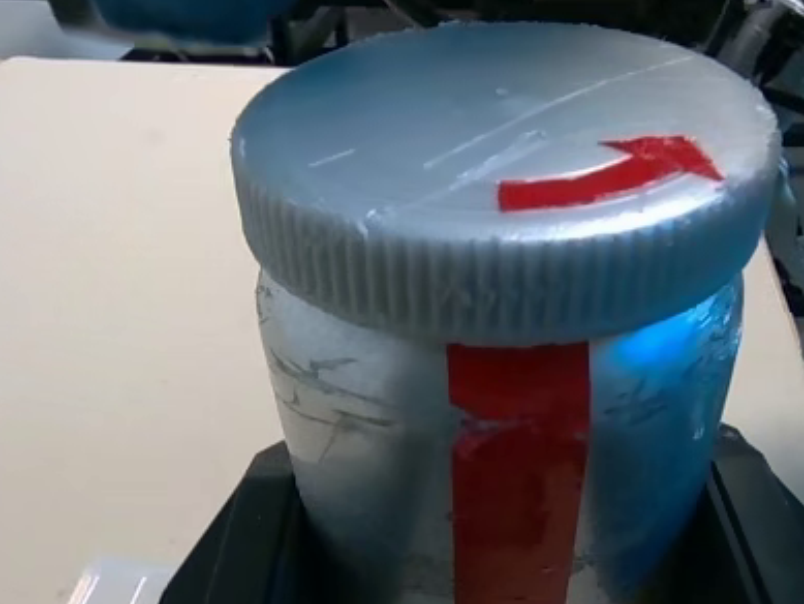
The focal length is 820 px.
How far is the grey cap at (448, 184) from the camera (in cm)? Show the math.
Real size ≈ 4.6 cm
Endpoints: (236, 184), (771, 184)
Size in pixels = 771 − 236 = 535 px
Depth = focal length × real size / size in pixels = 820 × 4.6 / 535 = 7.1 cm
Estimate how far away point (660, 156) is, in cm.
6.9
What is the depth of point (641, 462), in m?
0.079
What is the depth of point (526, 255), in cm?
6.1
